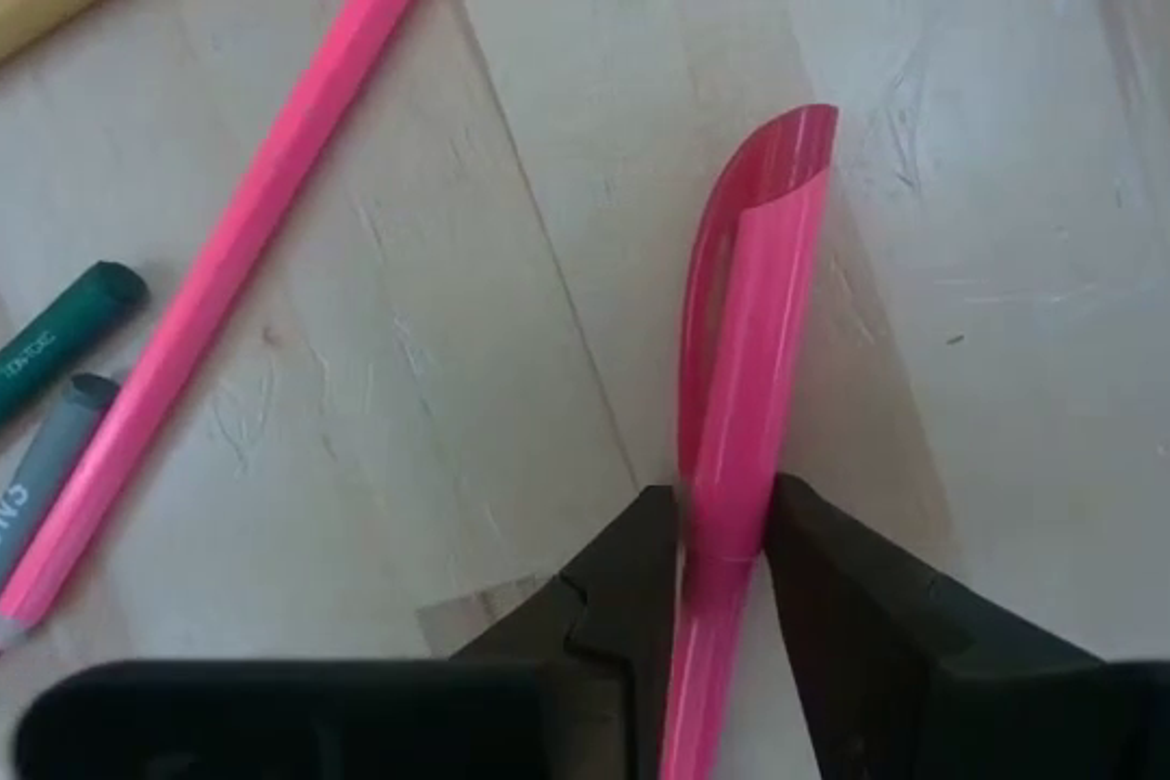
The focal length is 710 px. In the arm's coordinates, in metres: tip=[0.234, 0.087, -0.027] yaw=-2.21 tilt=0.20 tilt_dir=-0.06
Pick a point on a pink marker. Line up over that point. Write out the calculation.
Pink marker: pixel (739, 401)
Spot straight below the gripper: (727, 515)
Error right in the image ≈ 0.002 m
Error up in the image ≈ 0.021 m
Image right, in the arm's axes = (cos(yaw), sin(yaw)) = (cos(-2.21), sin(-2.21)) = (-0.597, -0.803)
Image up, in the arm's axes = (-sin(yaw), cos(yaw)) = (0.803, -0.597)
Move = error right × image right + error up × image up = 0.002 × (-0.597, -0.803) + 0.021 × (0.803, -0.597) = (0.016, -0.014) m
New position = tip + move = (0.234, 0.087) + (0.016, -0.014) = (0.250, 0.073) m
Distance to move = √(0.016² + (-0.014)²) = 0.021 m
Lined up already (within 0.02 m)? 0.021 ≥ 0.02, so no
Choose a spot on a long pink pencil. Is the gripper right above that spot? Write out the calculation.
Long pink pencil: pixel (213, 315)
Spot straight below the gripper: (727, 515)
Error right in the image ≈ -0.073 m
Error up in the image ≈ 0.032 m
Image right, in the arm's axes = (cos(yaw), sin(yaw)) = (cos(-2.21), sin(-2.21)) = (-0.597, -0.803)
Image up, in the arm's axes = (-sin(yaw), cos(yaw)) = (0.803, -0.597)
Move = error right × image right + error up × image up = -0.073 × (-0.597, -0.803) + 0.032 × (0.803, -0.597) = (0.069, 0.040) m
New position = tip + move = (0.234, 0.087) + (0.069, 0.040) = (0.303, 0.127) m
Distance to move = √(0.069² + 0.040²) = 0.080 m
Lined up (within 0.02 m)? 0.080 ≥ 0.02, so no
